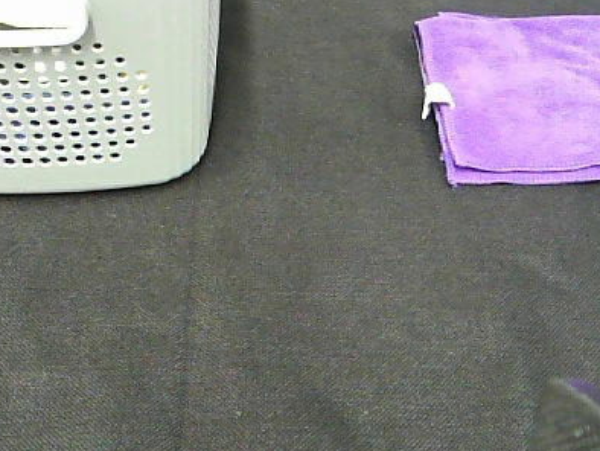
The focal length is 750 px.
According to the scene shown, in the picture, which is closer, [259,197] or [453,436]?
[453,436]

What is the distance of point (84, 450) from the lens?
0.352 m

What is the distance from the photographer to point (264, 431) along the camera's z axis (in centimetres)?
36.6

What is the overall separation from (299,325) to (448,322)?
0.265 feet

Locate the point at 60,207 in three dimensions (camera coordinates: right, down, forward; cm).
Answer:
(-14.6, -1.1, 44.9)

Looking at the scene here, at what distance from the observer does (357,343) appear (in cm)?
40.2

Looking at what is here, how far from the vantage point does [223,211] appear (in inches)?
17.99

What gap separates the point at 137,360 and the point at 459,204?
0.218m

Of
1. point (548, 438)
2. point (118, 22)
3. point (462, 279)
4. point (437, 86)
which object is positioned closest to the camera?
point (548, 438)

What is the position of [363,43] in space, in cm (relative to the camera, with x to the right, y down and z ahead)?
(4.7, -13.6, 57.1)

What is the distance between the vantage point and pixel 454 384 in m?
0.391

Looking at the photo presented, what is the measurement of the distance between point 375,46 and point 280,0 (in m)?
0.089

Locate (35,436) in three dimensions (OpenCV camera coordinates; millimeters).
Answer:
(-127, 102, 354)

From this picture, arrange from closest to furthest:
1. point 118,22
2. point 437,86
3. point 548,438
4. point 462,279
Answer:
point 548,438 → point 118,22 → point 462,279 → point 437,86

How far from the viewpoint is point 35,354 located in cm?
38.4

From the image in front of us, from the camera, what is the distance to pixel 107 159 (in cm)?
43.4

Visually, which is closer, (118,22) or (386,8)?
(118,22)

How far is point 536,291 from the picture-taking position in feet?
1.423

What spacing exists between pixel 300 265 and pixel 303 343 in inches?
2.04

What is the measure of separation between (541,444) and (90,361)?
30.7 centimetres

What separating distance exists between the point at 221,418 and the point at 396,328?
0.353 feet

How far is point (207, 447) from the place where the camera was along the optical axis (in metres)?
0.358

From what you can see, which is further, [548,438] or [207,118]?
[207,118]
